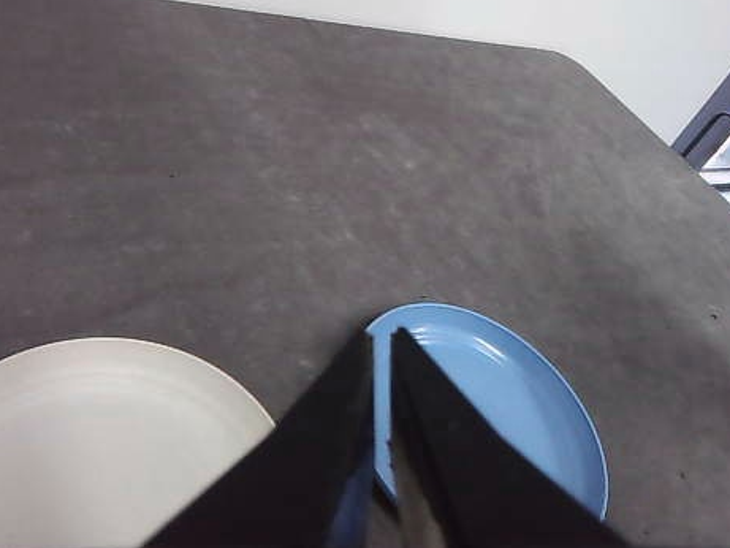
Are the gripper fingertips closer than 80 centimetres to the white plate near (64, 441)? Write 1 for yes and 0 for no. 1
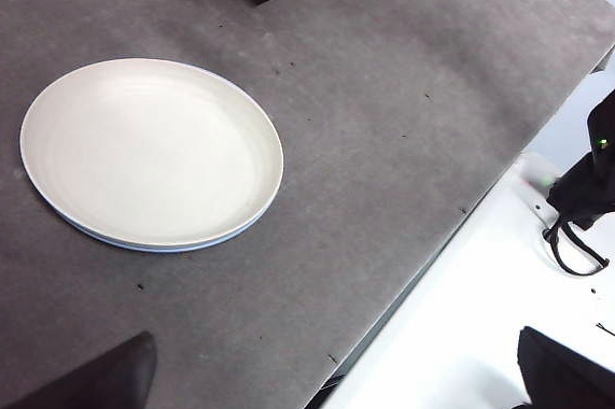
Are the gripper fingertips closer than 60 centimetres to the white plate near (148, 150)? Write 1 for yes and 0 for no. 1
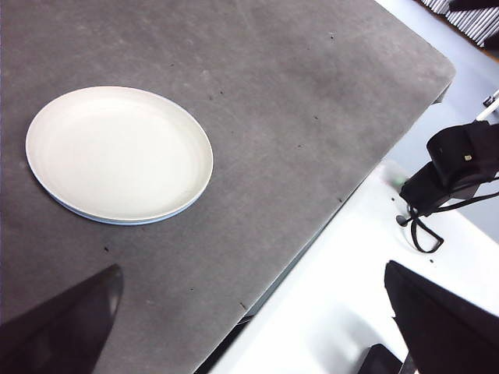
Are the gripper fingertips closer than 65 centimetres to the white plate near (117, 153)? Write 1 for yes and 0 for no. 1
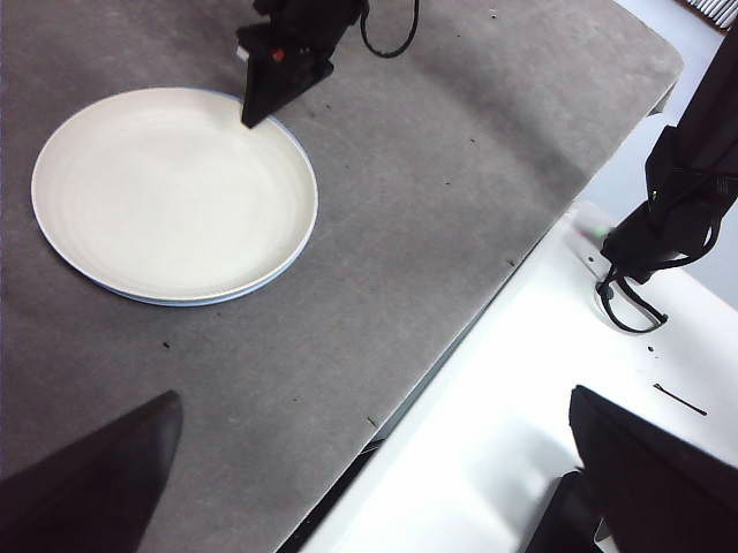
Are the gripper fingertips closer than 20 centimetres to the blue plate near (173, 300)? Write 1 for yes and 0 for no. 0
